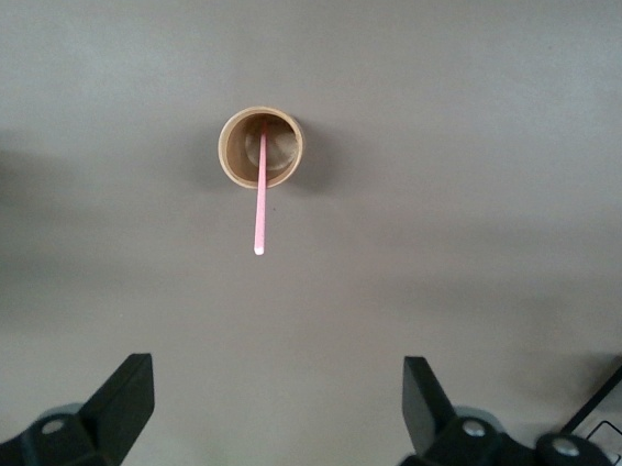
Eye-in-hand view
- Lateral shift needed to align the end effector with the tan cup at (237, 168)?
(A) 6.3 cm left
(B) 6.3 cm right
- A
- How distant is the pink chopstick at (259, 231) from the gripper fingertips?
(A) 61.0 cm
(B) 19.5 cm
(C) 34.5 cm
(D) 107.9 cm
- B
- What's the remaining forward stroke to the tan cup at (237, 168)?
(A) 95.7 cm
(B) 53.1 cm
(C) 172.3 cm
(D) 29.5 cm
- D
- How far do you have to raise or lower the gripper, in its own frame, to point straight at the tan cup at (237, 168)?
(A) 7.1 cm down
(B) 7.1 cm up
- B
